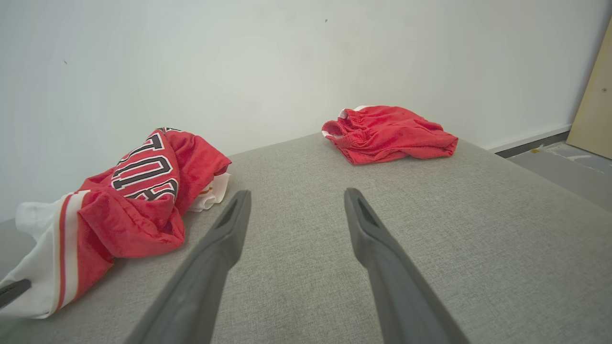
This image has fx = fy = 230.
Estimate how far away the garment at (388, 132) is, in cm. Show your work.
Actual span ≈ 17.4 cm
Endpoints: (326, 138), (442, 128)
Span in the image = √((442 − 326)² + (138 − 128)²) = 116 px
Depth = focal length × actual span ÷ span in the image = 230 × 17.4 ÷ 116 = 34.5 cm
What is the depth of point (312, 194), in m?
0.290
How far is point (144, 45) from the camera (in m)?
0.487
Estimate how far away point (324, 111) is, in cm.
62.9
